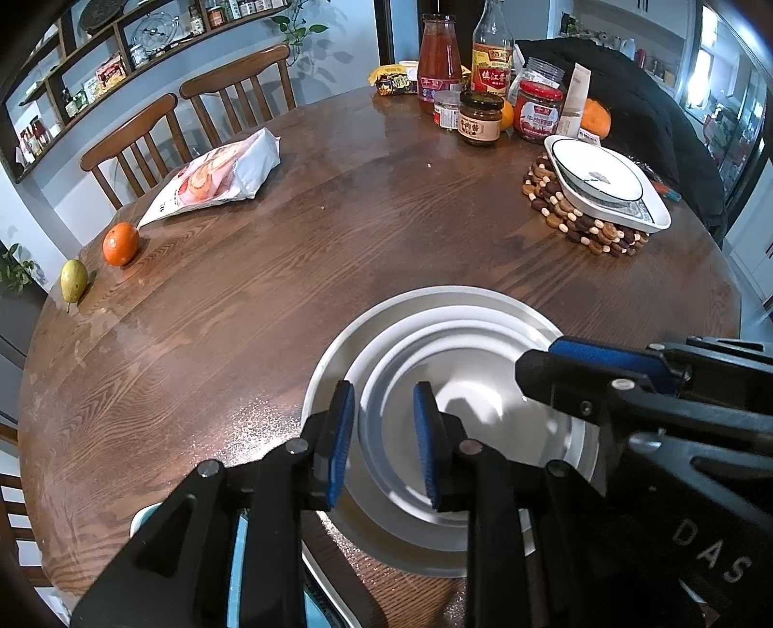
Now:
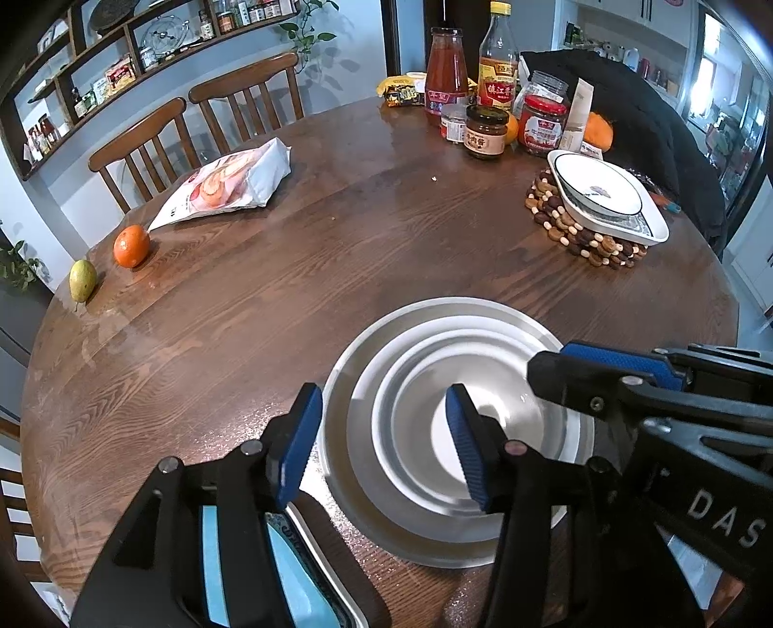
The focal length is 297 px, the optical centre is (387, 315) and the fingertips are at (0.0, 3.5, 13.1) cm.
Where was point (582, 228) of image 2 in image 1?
[581, 214]
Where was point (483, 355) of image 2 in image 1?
[481, 348]
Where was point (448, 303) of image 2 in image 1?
[443, 292]
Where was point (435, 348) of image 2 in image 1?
[428, 340]
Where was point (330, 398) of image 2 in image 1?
[315, 395]
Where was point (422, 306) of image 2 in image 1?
[414, 296]
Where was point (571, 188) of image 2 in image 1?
[569, 173]
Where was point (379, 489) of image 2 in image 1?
[367, 493]
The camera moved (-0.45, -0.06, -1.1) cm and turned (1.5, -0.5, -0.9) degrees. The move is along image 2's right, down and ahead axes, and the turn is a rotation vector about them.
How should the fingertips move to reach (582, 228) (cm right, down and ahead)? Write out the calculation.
In image 1: (581, 214)
Lens distortion: too large to triangulate
Depth by eye: about 24.1 cm
Right of the camera: about 19.5 cm
Down from the camera: about -8.7 cm
Offset = (right, down, depth) - fingertips = (19.5, -8.7, 24.1) - (0.0, 3.5, 13.1) = (19.5, -12.2, 11.0) cm
If I closed now, would that point be between the fingertips? no
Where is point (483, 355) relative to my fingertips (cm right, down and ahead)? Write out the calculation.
In image 1: (481, 348)
Lens distortion: small
With the camera's turn undone = (481, 348) rotated by (-1.5, 0.5, 0.9) degrees = (484, 358)
Parallax in y = 358 - 355 = 3 px, too small to triangulate
Depth by eye: about 14.2 cm
Right of the camera: about 4.8 cm
Down from the camera: about 2.0 cm
Offset = (right, down, depth) - fingertips = (4.8, 2.0, 14.2) - (0.0, 3.5, 13.1) = (4.8, -1.5, 1.1) cm
If I closed now, would that point be between the fingertips? maybe
